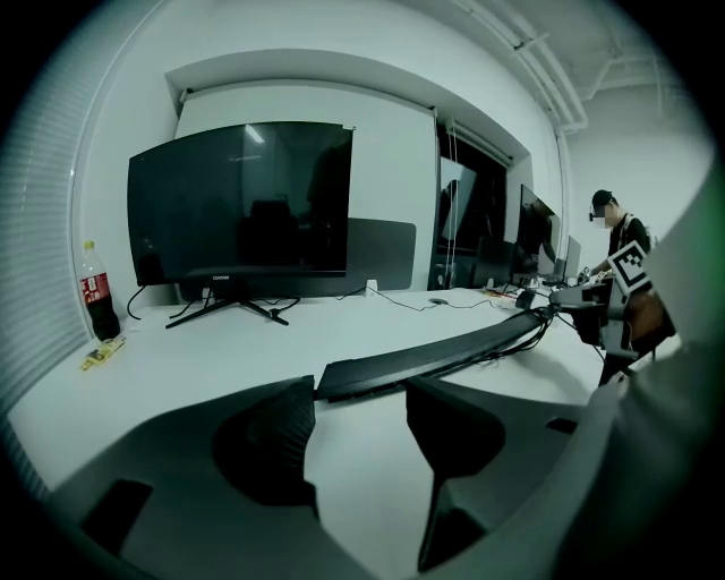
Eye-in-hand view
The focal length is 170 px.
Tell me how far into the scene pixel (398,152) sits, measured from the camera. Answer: ~0.657 m
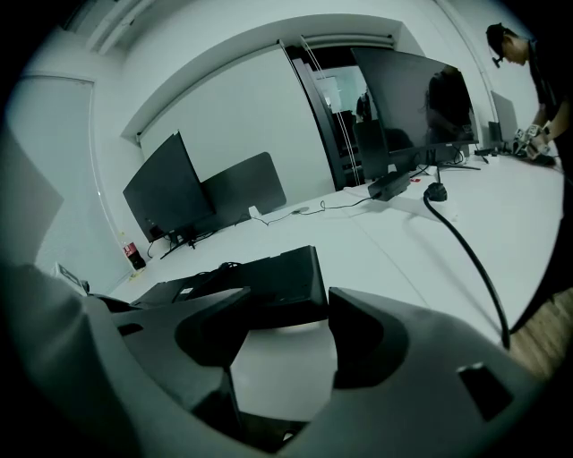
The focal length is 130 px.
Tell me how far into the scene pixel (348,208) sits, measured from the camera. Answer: ~0.351 m
